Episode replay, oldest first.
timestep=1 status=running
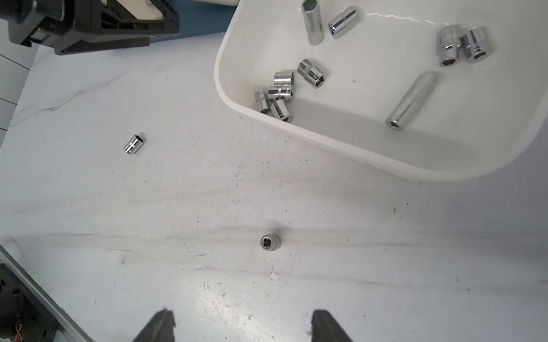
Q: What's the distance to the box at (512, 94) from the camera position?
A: 0.232 m
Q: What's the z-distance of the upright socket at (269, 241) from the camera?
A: 0.244 m
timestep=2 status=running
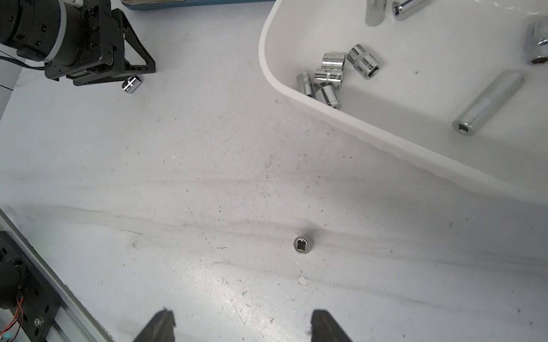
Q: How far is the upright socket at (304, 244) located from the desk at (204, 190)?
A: 0.130 m
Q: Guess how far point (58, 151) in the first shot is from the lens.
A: 0.402 m
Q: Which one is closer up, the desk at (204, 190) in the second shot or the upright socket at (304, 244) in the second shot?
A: The upright socket
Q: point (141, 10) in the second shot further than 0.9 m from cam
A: No
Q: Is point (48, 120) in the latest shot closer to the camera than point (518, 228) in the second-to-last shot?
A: No
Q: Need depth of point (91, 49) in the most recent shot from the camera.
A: 0.225 m
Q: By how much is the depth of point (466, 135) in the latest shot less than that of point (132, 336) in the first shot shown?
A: 0.062 m
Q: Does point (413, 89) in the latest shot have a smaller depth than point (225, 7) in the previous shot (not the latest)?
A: Yes
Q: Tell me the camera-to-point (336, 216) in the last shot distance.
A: 0.242 m
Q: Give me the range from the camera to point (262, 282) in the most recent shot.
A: 0.247 m
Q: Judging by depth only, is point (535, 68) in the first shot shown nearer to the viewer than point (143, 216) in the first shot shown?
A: Yes
